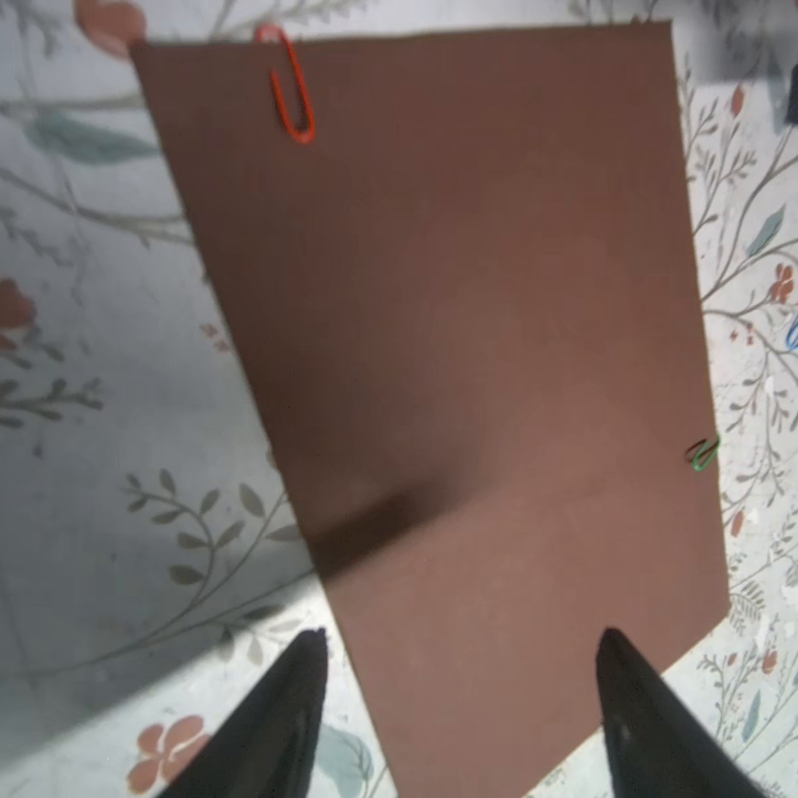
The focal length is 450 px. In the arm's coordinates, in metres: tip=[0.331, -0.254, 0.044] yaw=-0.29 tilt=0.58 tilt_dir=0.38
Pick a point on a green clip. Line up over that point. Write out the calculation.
Green clip: at (701, 453)
Where the gripper would land: (404, 581)
Error right in the image ≈ 0.120 m
Error up in the image ≈ 0.021 m
Image right, in the arm's axes = (cos(yaw), sin(yaw)) = (cos(-0.29), sin(-0.29)) = (0.958, -0.286)
Image up, in the arm's axes = (-sin(yaw), cos(yaw)) = (0.286, 0.958)
Move = error right × image right + error up × image up = 0.120 × (0.958, -0.286) + 0.021 × (0.286, 0.958) = (0.121, -0.014) m
Target = tip + move = (0.331, -0.254) + (0.121, -0.014) = (0.452, -0.268) m
Distance to move = √(0.121² + (-0.014)²) = 0.122 m
Lined up before moving (within 0.02 m)? 0.122 ≥ 0.02, so no
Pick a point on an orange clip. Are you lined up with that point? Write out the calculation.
Orange clip: at (292, 92)
Where the gripper would land: (404, 581)
Error right in the image ≈ -0.026 m
Error up in the image ≈ 0.111 m
Image right, in the arm's axes = (cos(yaw), sin(yaw)) = (cos(-0.29), sin(-0.29)) = (0.958, -0.286)
Image up, in the arm's axes = (-sin(yaw), cos(yaw)) = (0.286, 0.958)
Move = error right × image right + error up × image up = -0.026 × (0.958, -0.286) + 0.111 × (0.286, 0.958) = (0.007, 0.114) m
Target = tip + move = (0.331, -0.254) + (0.007, 0.114) = (0.338, -0.140) m
Distance to move = √(0.007² + 0.114²) = 0.114 m
Lined up (within 0.02 m)? 0.114 ≥ 0.02, so no
